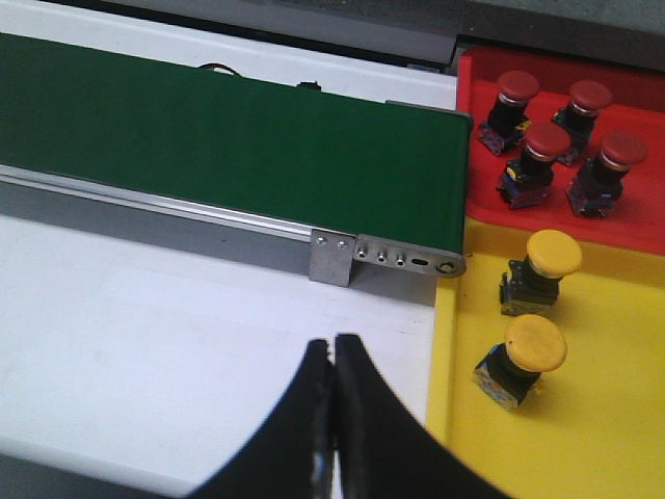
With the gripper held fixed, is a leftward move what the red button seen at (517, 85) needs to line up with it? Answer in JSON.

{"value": true}

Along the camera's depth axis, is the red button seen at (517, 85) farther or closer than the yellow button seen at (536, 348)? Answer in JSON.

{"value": "farther"}

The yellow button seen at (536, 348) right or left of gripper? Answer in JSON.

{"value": "right"}

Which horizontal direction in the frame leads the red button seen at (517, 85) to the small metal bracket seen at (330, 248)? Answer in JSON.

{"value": "left"}

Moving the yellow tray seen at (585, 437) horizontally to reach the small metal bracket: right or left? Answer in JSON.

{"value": "left"}

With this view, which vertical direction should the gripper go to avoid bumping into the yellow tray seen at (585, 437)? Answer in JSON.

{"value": "up"}

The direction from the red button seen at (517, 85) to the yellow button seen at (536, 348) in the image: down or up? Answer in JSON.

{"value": "down"}

